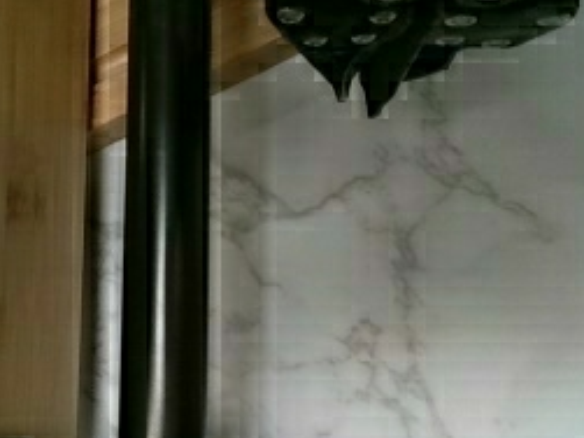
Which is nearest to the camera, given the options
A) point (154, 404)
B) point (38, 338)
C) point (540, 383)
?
point (154, 404)

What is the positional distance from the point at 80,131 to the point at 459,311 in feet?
0.470

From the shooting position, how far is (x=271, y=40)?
254 millimetres

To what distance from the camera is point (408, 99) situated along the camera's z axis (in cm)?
26.1

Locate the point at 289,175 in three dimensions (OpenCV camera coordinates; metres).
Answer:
(-0.001, -0.016, 0.265)

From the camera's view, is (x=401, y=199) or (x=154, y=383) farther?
(x=401, y=199)

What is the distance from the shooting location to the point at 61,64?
232 millimetres

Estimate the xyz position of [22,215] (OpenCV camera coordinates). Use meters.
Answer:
(-0.079, -0.001, 0.205)

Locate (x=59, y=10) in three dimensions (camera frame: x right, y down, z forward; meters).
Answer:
(-0.077, -0.069, 0.232)

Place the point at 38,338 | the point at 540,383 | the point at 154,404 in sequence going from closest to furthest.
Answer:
1. the point at 154,404
2. the point at 38,338
3. the point at 540,383

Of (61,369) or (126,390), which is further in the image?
(61,369)

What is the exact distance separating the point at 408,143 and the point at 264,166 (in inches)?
2.06

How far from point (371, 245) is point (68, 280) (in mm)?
105

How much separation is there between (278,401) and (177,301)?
97 mm

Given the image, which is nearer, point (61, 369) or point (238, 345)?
point (61, 369)

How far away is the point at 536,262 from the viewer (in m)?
0.247

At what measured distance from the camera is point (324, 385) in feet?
0.826

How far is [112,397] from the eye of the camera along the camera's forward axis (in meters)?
0.260

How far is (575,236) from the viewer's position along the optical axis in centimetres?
24.6

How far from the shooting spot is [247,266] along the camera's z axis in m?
0.263

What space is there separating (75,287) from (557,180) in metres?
0.165

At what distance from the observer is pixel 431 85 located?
26.0cm

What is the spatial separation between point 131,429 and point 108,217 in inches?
4.67
